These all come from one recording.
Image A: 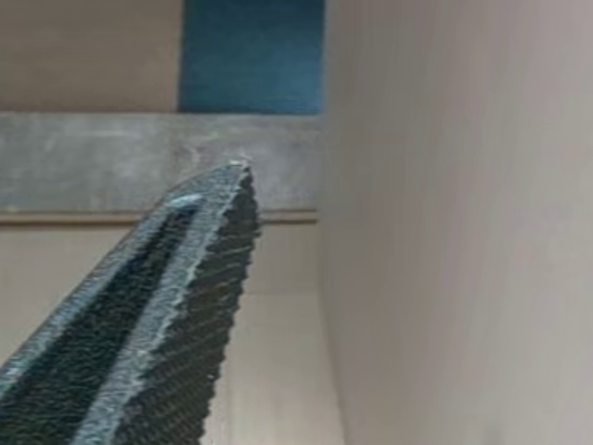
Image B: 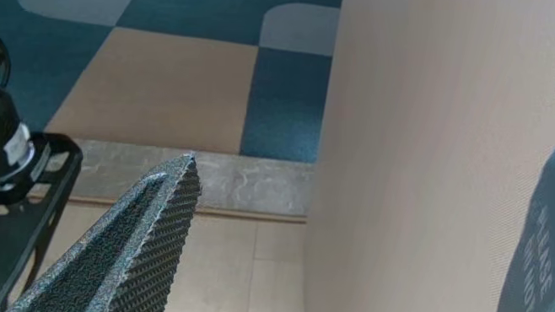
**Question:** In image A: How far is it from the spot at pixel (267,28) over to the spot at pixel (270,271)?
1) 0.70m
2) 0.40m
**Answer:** 1)

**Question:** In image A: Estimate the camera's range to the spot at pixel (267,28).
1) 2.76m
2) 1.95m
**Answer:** 2)

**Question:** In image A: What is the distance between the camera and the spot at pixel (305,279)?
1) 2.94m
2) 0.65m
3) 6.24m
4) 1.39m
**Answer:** 4)

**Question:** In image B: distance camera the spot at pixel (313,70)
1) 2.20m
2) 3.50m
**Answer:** 1)

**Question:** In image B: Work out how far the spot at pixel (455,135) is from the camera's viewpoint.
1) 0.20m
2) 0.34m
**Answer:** 2)

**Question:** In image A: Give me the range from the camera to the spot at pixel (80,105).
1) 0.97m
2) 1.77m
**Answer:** 2)

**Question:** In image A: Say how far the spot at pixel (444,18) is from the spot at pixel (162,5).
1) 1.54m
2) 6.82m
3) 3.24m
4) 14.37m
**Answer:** 1)

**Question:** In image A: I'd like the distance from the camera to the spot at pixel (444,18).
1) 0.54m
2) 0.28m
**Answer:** 1)

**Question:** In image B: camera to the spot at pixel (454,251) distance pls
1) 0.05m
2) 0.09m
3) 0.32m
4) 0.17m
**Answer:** 3)

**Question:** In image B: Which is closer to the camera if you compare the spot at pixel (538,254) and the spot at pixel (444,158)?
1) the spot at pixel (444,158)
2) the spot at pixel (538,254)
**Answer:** 2)

